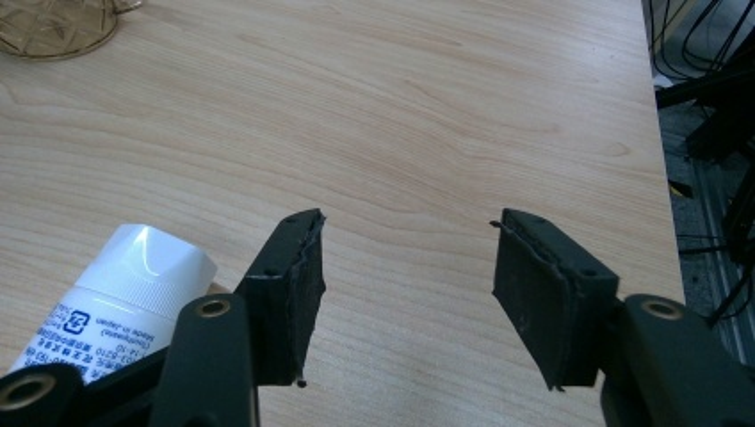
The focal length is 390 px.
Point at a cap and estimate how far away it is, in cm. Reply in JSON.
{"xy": [150, 271], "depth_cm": 12.2}
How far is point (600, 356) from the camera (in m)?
0.072
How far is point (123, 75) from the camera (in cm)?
22.5
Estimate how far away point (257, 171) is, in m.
0.194
